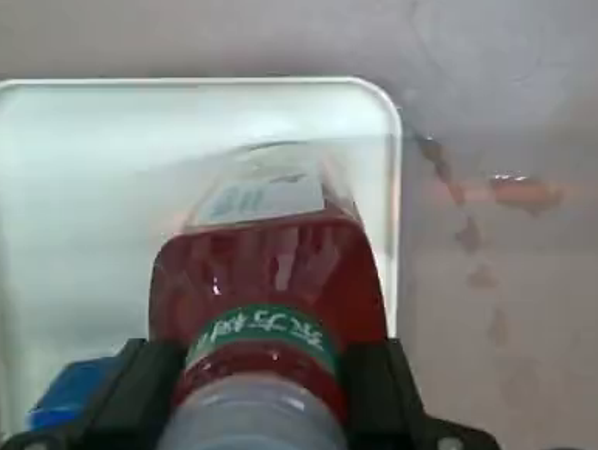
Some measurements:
Can you tell how far point (553, 362) is from the camera? A rough figure will do. Answer in a sentence.
Point (553, 362) sits 41 centimeters from the camera.
Can you tell how far the tray at (73, 205) is from the camera? A rough figure will do. Answer in a sentence.
The tray at (73, 205) sits 39 centimeters from the camera.
Can you tell how far point (502, 159) is from the camera? A rough figure will do. Answer in a sentence.
Point (502, 159) sits 37 centimeters from the camera.
